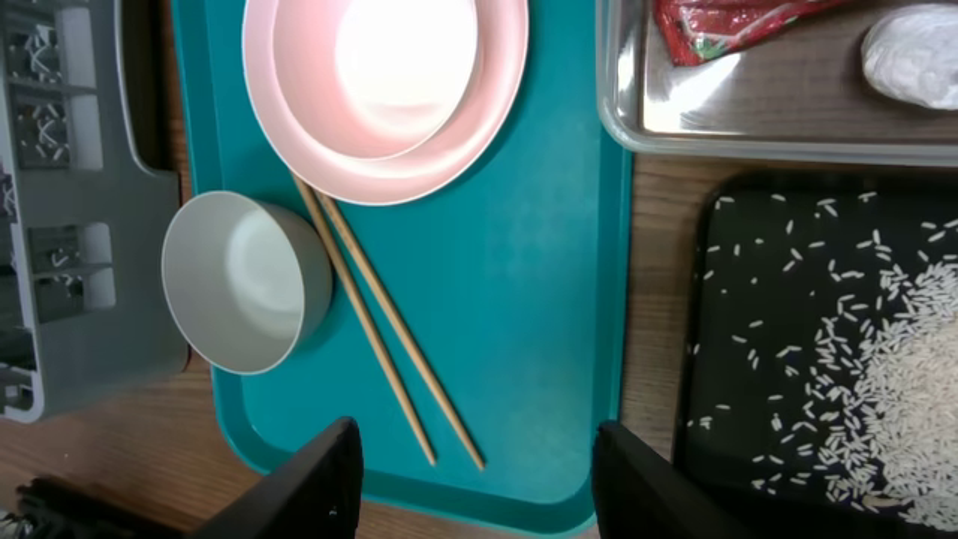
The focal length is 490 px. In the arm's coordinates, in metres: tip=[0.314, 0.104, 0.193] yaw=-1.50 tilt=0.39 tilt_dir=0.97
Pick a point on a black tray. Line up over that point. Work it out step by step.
Black tray: pixel (916, 199)
Going straight down, the gripper lands at: (583, 268)
Offset right in the image ≈ 0.150 m
Offset up in the image ≈ 0.042 m
Image right, in the arm's axes = (cos(yaw), sin(yaw)) = (cos(-1.50), sin(-1.50)) = (0.071, -0.997)
Image up, in the arm's axes = (-sin(yaw), cos(yaw)) = (0.997, 0.071)
Move = offset right * image right + offset up * image up = 0.150 * (0.071, -0.997) + 0.042 * (0.997, 0.071) = (0.053, -0.147) m
Goal = tip + move = (0.314, 0.104) + (0.053, -0.147) = (0.367, -0.043) m
Length of the move = sqrt(0.053^2 + (-0.147)^2) = 0.156 m
Lined up to begin with (within 0.02 m)? 0.156 >= 0.02, so no
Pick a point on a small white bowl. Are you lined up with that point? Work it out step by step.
Small white bowl: pixel (247, 274)
Going straight down, the gripper lands at: (583, 268)
Offset right in the image ≈ -0.246 m
Offset up in the image ≈ -0.022 m
Image right, in the arm's axes = (cos(yaw), sin(yaw)) = (cos(-1.50), sin(-1.50)) = (0.071, -0.997)
Image up, in the arm's axes = (-sin(yaw), cos(yaw)) = (0.997, 0.071)
Move = offset right * image right + offset up * image up = -0.246 * (0.071, -0.997) + (-0.022) * (0.997, 0.071) = (-0.039, 0.244) m
Goal = tip + move = (0.314, 0.104) + (-0.039, 0.244) = (0.275, 0.348) m
Length of the move = sqrt((-0.039)^2 + 0.244^2) = 0.247 m
Lined up (within 0.02 m)? 0.247 >= 0.02, so no
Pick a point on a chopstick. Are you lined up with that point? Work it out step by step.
Chopstick: pixel (304, 187)
Going straight down, the gripper lands at: (583, 268)
Offset right in the image ≈ -0.187 m
Offset up in the image ≈ 0.043 m
Image right, in the arm's axes = (cos(yaw), sin(yaw)) = (cos(-1.50), sin(-1.50)) = (0.071, -0.997)
Image up, in the arm's axes = (-sin(yaw), cos(yaw)) = (0.997, 0.071)
Move = offset right * image right + offset up * image up = -0.187 * (0.071, -0.997) + 0.043 * (0.997, 0.071) = (0.030, 0.189) m
Goal = tip + move = (0.314, 0.104) + (0.030, 0.189) = (0.344, 0.293) m
Length of the move = sqrt(0.030^2 + 0.189^2) = 0.191 m
Lined up (within 0.02 m)? 0.191 >= 0.02, so no
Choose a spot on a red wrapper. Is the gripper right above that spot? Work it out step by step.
Red wrapper: pixel (710, 27)
Going straight down, the gripper lands at: (583, 268)
Offset right in the image ≈ 0.055 m
Offset up in the image ≈ 0.122 m
Image right, in the arm's axes = (cos(yaw), sin(yaw)) = (cos(-1.50), sin(-1.50)) = (0.071, -0.997)
Image up, in the arm's axes = (-sin(yaw), cos(yaw)) = (0.997, 0.071)
Move = offset right * image right + offset up * image up = 0.055 * (0.071, -0.997) + 0.122 * (0.997, 0.071) = (0.126, -0.046) m
Goal = tip + move = (0.314, 0.104) + (0.126, -0.046) = (0.440, 0.058) m
Length of the move = sqrt(0.126^2 + (-0.046)^2) = 0.134 m
Lined up (within 0.02 m)? 0.134 >= 0.02, so no
